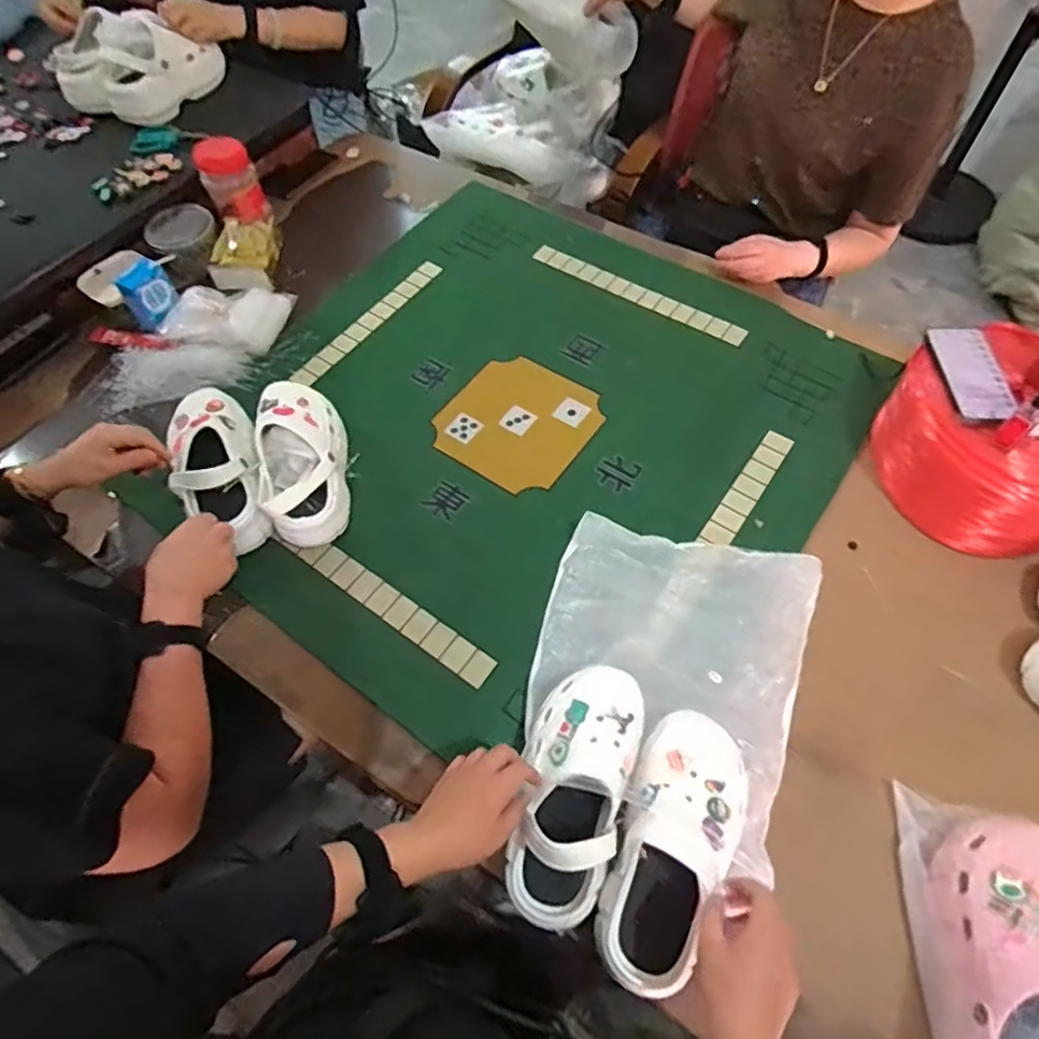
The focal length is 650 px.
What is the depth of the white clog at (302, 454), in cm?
87.5
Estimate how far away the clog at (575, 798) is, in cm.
63.6
